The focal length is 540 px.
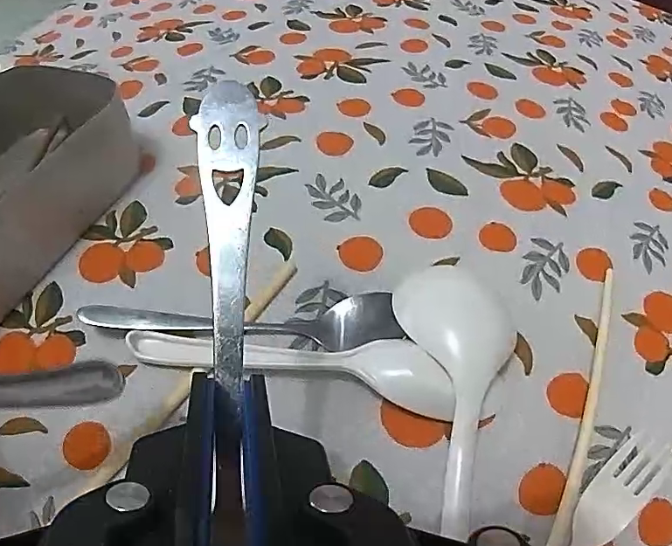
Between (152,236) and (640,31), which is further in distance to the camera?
(640,31)

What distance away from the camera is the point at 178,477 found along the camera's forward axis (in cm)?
8.4

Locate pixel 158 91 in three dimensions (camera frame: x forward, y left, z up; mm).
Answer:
(351, 122, 130)

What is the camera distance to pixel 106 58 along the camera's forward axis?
39.1 cm

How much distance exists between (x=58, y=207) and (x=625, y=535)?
292 mm

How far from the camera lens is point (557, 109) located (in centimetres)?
32.9

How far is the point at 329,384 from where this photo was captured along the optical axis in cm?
21.1

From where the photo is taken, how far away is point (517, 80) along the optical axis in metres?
0.351

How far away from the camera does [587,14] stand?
43.4 centimetres

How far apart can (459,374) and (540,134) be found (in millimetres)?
188

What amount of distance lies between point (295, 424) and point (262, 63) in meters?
0.273

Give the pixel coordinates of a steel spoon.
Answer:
(227,196)

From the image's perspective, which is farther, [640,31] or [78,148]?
[640,31]

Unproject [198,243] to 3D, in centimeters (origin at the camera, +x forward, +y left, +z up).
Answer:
(25.9, 6.7, 1.5)

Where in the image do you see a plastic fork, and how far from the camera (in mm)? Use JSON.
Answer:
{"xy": [614, 493], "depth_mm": 177}

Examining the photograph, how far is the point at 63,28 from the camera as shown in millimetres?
449

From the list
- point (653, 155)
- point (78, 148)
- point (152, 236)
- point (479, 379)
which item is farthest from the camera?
point (653, 155)

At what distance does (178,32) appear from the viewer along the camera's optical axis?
41.4 centimetres

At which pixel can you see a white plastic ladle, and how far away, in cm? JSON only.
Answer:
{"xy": [457, 335], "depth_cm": 20.0}

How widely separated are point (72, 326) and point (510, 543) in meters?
0.216
